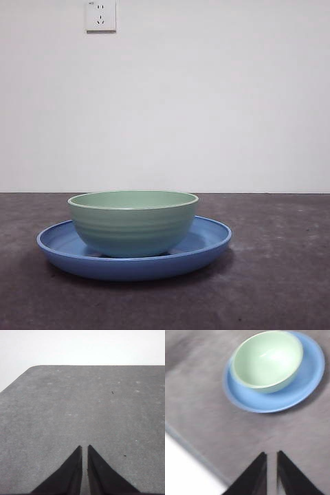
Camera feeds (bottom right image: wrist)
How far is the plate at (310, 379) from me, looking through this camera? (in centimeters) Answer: 46.2 centimeters
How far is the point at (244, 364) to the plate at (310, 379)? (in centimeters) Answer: 13.6 centimeters
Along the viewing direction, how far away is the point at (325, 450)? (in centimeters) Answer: 40.1 centimeters
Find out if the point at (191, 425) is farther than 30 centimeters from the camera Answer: yes
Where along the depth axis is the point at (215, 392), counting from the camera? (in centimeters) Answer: 53.2 centimeters
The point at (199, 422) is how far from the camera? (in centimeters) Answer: 50.5 centimeters
